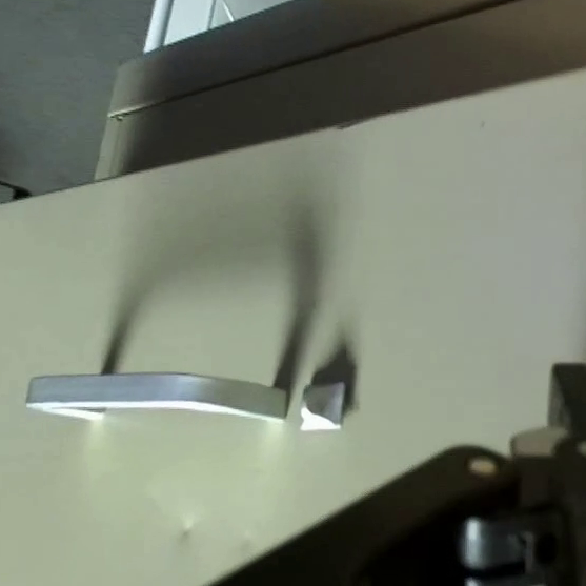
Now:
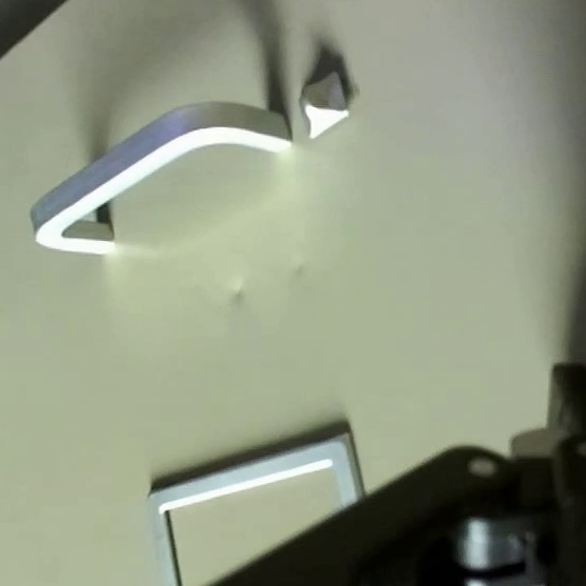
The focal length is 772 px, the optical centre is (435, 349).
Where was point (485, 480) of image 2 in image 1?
on the gripper
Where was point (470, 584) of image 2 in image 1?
moved
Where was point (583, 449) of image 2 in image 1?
on the gripper
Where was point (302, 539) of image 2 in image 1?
on the gripper
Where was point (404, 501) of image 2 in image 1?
on the gripper
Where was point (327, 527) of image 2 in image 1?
on the gripper
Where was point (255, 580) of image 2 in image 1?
on the gripper
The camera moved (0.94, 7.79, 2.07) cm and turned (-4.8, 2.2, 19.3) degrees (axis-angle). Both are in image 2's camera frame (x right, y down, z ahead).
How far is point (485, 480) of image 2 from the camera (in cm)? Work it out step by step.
Same point in image 1: it moves with the camera, so can't triangulate
Depth by eye ≈ 11.6 cm
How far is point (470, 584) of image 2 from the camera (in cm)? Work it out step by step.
Same point in image 1: it moved, so can't triangulate
Depth by eye ≈ 12.4 cm
